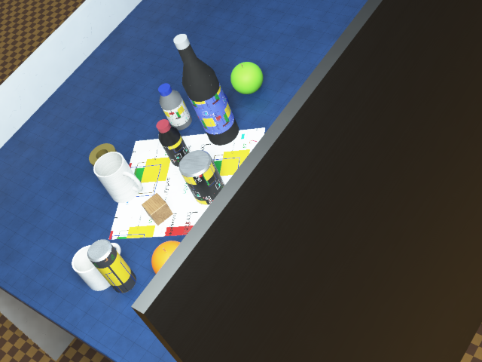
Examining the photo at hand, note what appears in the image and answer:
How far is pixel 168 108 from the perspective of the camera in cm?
173.6

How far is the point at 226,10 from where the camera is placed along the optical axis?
2.037m

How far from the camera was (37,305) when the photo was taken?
1.586 m

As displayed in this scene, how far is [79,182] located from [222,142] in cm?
37.0

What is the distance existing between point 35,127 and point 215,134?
562mm

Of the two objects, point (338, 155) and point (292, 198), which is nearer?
point (292, 198)

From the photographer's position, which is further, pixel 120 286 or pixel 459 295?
pixel 459 295

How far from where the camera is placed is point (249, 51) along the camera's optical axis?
190.1 centimetres

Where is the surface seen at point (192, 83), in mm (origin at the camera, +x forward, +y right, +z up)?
(1577, -105, 211)

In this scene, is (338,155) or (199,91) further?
(199,91)

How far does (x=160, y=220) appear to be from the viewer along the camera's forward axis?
5.315ft

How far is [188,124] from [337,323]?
73.3cm

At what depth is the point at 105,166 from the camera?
5.543 feet

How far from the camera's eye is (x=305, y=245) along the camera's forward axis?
1.055 m

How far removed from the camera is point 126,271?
4.932ft

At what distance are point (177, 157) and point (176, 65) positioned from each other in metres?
0.365

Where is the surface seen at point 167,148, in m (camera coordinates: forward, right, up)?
(1.670, -0.168, 0.075)
